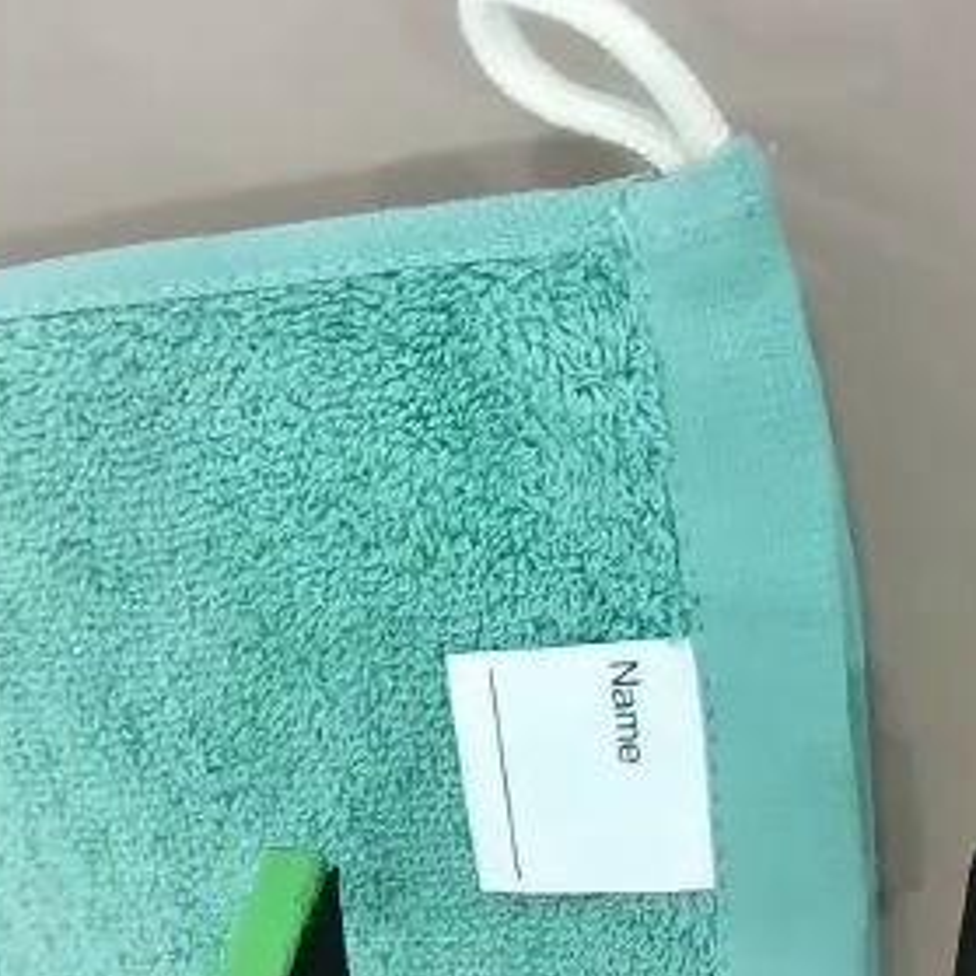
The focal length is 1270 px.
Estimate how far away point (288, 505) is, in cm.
15.6
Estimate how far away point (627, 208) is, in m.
0.140
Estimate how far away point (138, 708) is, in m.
0.165
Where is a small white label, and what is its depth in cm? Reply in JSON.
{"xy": [578, 736], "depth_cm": 15.2}
